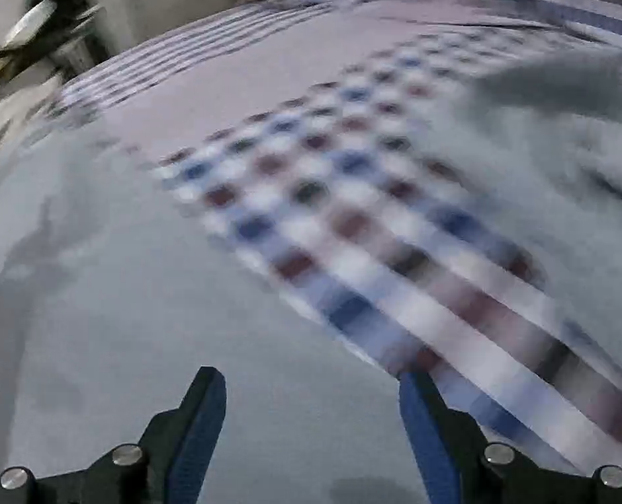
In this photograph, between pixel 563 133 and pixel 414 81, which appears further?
pixel 414 81

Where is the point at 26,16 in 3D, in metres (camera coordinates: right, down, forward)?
(-1.147, -0.968, 1.144)

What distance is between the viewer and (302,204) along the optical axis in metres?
0.301

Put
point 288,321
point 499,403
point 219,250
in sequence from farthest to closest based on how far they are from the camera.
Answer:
point 219,250 → point 288,321 → point 499,403

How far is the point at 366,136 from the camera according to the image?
0.357 meters

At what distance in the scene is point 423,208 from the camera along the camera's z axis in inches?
11.03

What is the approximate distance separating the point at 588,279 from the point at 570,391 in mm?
70

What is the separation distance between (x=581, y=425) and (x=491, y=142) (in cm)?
19.5

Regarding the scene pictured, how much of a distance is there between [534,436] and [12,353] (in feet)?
1.082

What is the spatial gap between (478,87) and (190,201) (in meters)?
0.256

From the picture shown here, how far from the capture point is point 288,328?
0.227 metres

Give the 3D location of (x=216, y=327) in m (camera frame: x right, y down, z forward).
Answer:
(-0.056, 0.044, 0.233)

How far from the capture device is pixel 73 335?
237 millimetres

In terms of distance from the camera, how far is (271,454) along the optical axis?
0.176 metres

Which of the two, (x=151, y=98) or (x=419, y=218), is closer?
(x=419, y=218)

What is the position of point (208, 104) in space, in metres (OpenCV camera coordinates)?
(-0.124, -0.180, 0.463)

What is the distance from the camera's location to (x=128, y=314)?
0.246 metres

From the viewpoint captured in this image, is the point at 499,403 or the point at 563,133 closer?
the point at 499,403

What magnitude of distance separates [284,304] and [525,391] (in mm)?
144

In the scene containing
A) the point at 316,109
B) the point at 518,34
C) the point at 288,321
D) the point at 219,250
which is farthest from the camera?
the point at 518,34

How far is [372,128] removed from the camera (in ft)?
1.199

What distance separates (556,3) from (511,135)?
40.9 cm

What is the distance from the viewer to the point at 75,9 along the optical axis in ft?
4.041
